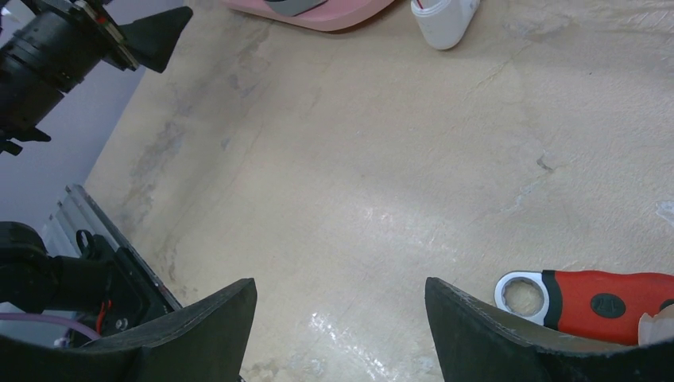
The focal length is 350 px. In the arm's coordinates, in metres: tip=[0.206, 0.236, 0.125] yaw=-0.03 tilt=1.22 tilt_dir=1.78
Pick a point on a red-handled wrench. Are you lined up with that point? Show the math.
Red-handled wrench: pixel (598, 302)
Spot straight below the gripper: (429, 305)
Gap right in the image ≈ 0.094 m
Gap up in the image ≈ -0.006 m
Image right, in the arm's axes = (cos(yaw), sin(yaw)) = (cos(-0.03), sin(-0.03)) = (1.000, -0.030)
Image up, in the arm's axes = (-sin(yaw), cos(yaw)) = (0.030, 1.000)
Move = gap right * image right + gap up * image up = 0.094 * (1.000, -0.030) + (-0.006) * (0.030, 1.000) = (0.094, -0.009) m
Goal = tip + move = (0.206, 0.236) + (0.094, -0.009) = (0.300, 0.227) m
Length of the move = sqrt(0.094^2 + (-0.009)^2) = 0.094 m
Lined up (within 0.02 m)? 0.094 >= 0.02, so no
